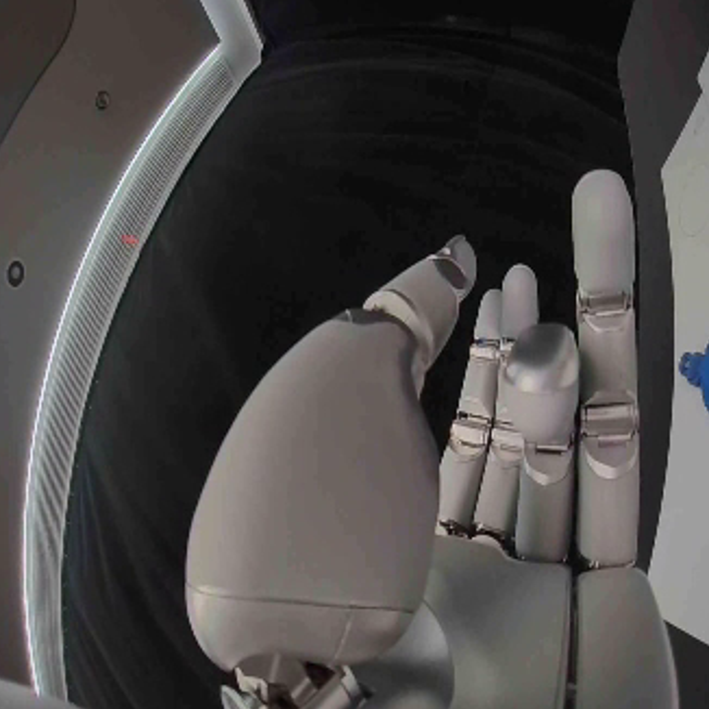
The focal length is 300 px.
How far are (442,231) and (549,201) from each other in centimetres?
27.2

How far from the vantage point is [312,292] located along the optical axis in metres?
0.71

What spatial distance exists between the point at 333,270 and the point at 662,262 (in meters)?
0.64

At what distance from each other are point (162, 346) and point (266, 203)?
492 millimetres

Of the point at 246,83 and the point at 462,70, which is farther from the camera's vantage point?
the point at 246,83

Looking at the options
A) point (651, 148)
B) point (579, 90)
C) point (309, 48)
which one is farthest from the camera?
point (309, 48)

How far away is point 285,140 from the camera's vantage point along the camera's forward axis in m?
0.94

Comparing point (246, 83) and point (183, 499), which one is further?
point (246, 83)

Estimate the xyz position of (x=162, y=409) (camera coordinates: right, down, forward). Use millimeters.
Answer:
(-583, 126, 803)

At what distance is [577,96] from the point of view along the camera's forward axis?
2.003ft

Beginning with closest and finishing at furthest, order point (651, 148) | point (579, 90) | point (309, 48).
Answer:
point (651, 148), point (579, 90), point (309, 48)

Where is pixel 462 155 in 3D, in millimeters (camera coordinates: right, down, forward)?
(265, -423, 677)

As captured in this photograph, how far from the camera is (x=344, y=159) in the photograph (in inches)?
31.75

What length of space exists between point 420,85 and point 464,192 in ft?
1.40

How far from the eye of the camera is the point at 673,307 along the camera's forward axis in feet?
0.59

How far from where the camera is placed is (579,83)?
62.0 centimetres

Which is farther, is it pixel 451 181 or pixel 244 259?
pixel 244 259

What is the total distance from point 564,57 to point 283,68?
1.19 meters

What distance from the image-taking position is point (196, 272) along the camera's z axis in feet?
2.96

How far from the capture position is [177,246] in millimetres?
1004

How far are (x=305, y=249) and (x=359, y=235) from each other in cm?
14.8

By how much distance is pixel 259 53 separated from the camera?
4.174 ft

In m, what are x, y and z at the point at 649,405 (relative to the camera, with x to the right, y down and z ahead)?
(0.308, 0.043, 0.209)
